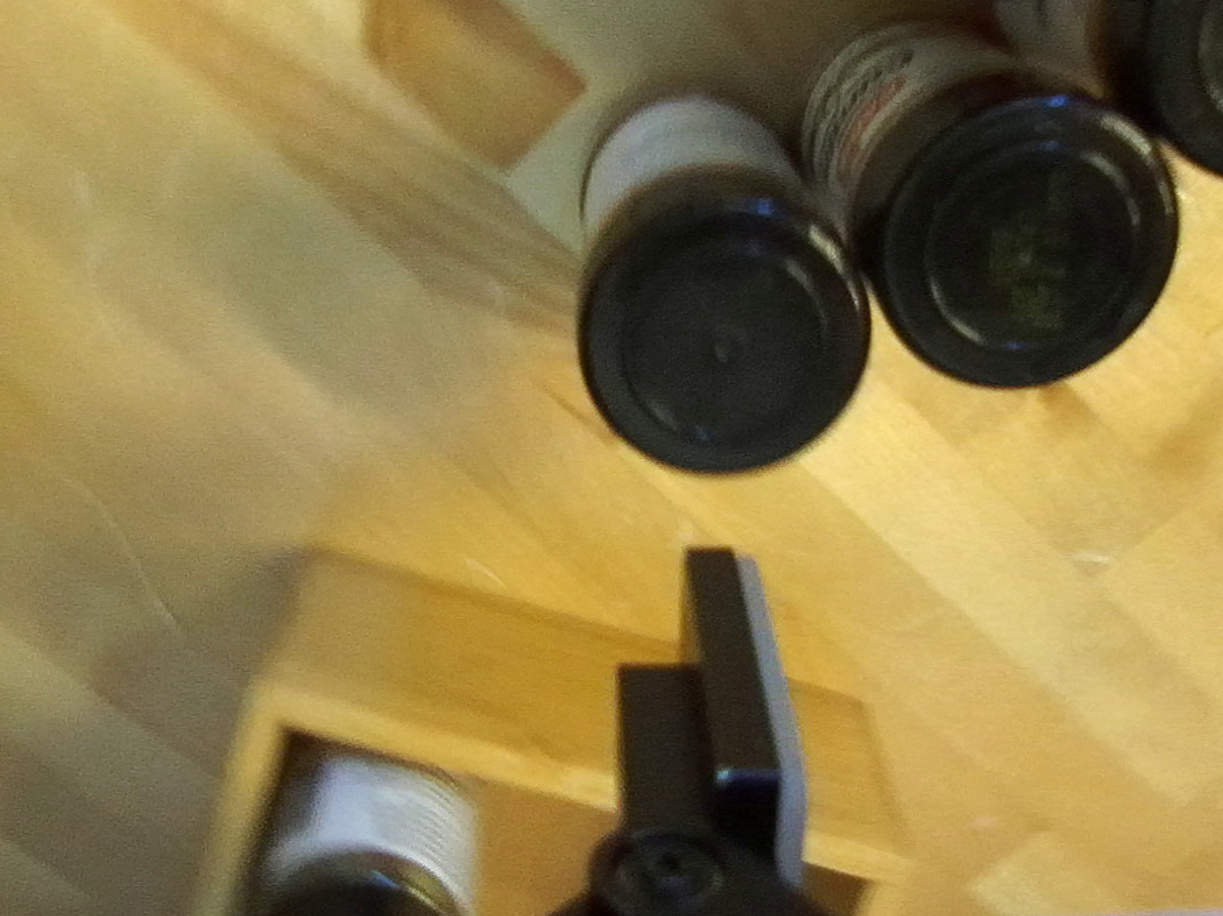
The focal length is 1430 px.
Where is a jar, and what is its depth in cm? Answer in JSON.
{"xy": [993, 176], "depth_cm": 20.3}
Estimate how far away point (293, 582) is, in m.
0.36
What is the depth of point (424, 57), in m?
0.30
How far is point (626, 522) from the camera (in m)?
0.35
